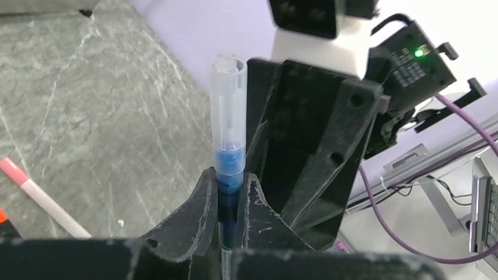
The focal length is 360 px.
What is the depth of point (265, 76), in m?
0.21
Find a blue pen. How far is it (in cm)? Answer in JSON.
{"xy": [229, 71], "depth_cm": 10.9}
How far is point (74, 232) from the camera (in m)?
0.37
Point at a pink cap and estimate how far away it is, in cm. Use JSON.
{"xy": [6, 164], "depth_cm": 34.7}
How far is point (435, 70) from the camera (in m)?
0.25
